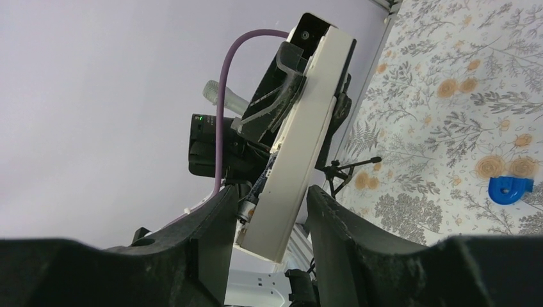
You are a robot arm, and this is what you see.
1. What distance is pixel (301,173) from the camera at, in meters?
0.144m
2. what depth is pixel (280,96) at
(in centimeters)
16.9cm
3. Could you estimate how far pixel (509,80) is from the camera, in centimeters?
43.1cm
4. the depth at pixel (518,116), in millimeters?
404mm
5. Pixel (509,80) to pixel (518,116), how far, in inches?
2.6in
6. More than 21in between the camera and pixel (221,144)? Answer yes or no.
no
